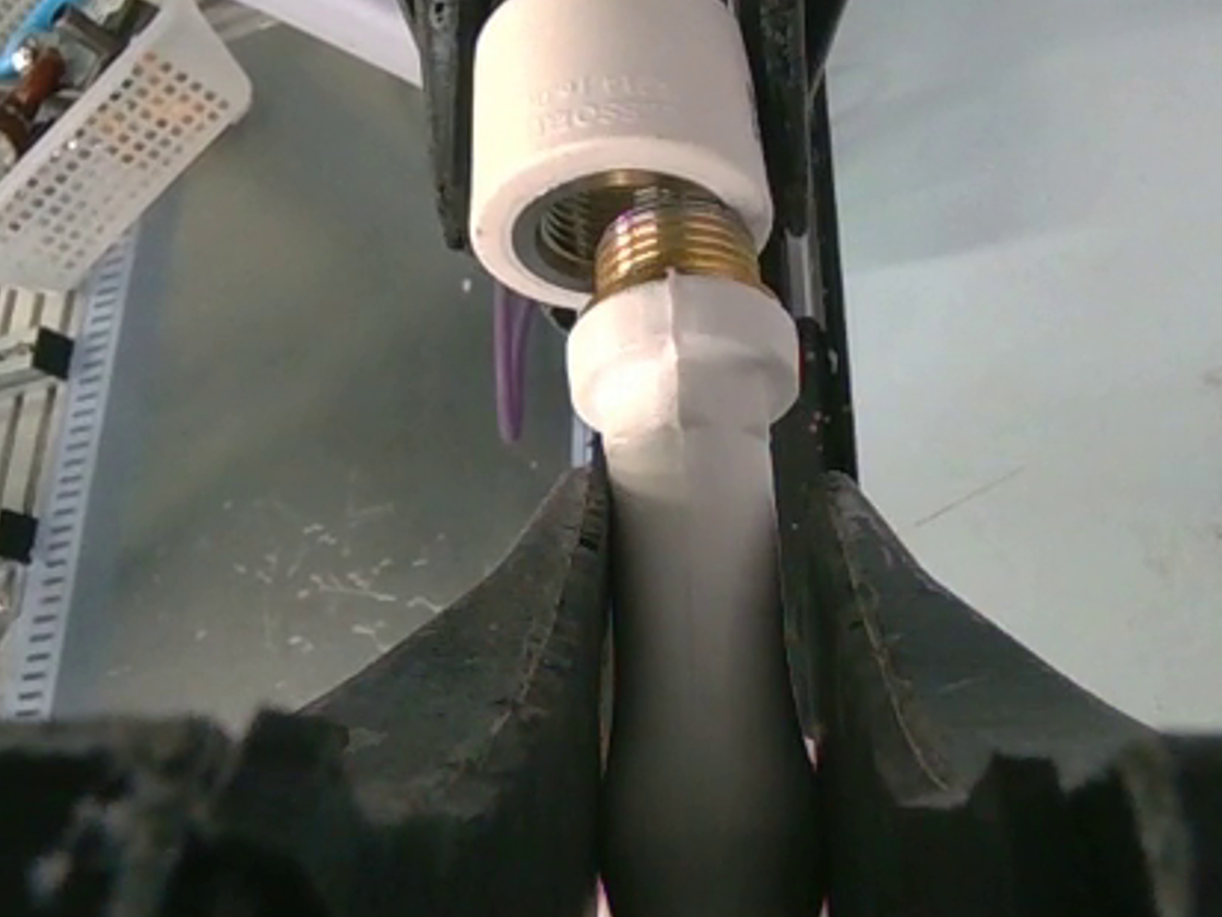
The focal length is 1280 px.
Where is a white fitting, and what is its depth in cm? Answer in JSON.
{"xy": [611, 51], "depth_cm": 15.3}
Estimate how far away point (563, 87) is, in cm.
15.1
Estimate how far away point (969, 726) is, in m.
0.076
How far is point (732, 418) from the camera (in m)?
0.139
